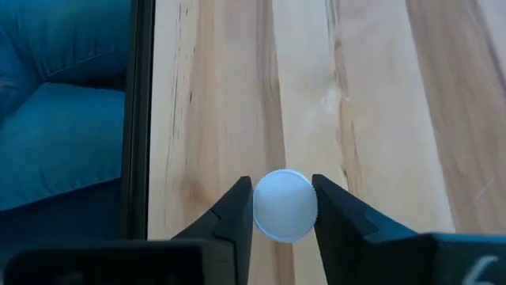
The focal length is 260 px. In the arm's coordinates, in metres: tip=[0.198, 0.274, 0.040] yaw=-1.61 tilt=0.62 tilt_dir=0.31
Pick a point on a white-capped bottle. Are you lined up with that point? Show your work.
White-capped bottle: at (285, 205)
Where the gripper would land if it went straight down: (283, 186)
Offset right in the image ≈ 0.003 m
Offset up in the image ≈ -0.008 m
Image right, in the arm's axes = (cos(yaw), sin(yaw)) = (cos(-1.61), sin(-1.61)) = (-0.039, -0.999)
Image up, in the arm's axes = (-sin(yaw), cos(yaw)) = (0.999, -0.039)
Move = offset right × image right + offset up × image up = 0.003 × (-0.039, -0.999) + (-0.008) × (0.999, -0.039) = (-0.008, -0.003) m
New position = tip + move = (0.198, 0.274) + (-0.008, -0.003) = (0.190, 0.271) m
Distance to move = √((-0.008)² + (-0.003)²) = 0.009 m
Lined up (within 0.02 m)? 0.009 < 0.02, so yes
